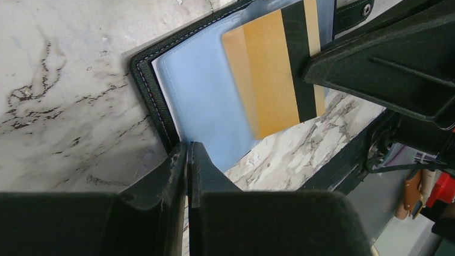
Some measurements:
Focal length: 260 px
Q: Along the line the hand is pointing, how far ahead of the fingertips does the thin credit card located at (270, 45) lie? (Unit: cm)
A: Approx. 4.3 centimeters
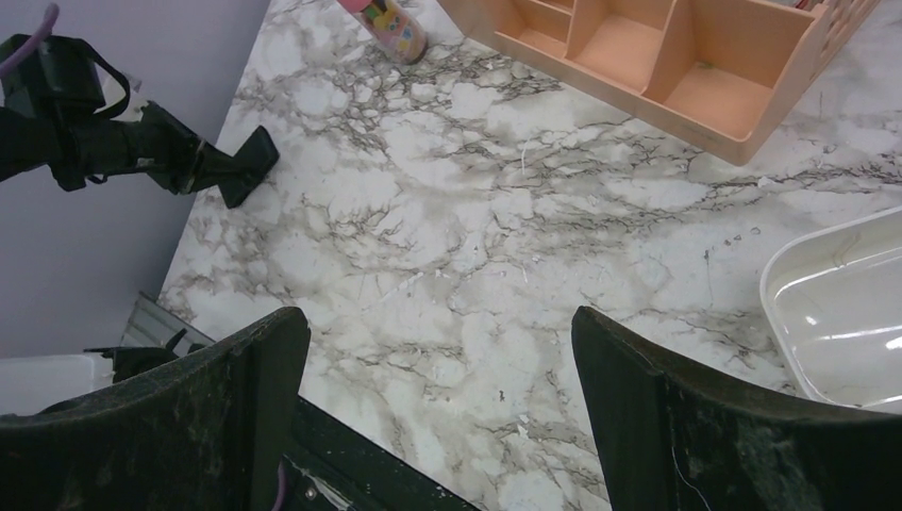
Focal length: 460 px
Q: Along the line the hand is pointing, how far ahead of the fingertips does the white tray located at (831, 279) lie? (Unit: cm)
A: Approx. 9.7 centimeters
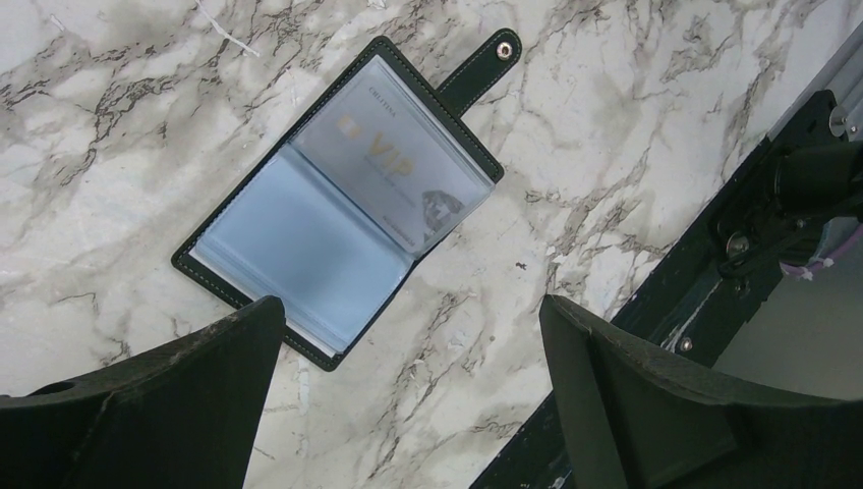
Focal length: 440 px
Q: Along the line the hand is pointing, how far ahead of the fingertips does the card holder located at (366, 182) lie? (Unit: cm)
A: Approx. 9.8 centimeters
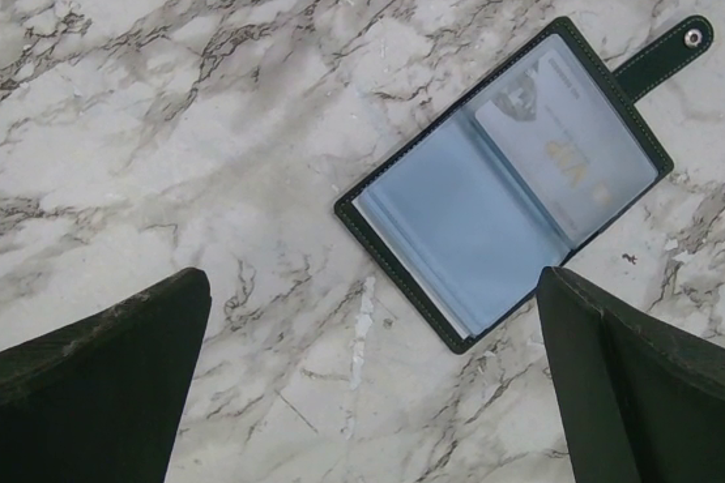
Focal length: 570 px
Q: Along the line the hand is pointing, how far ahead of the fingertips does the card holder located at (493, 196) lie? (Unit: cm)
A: Approx. 10.7 centimeters
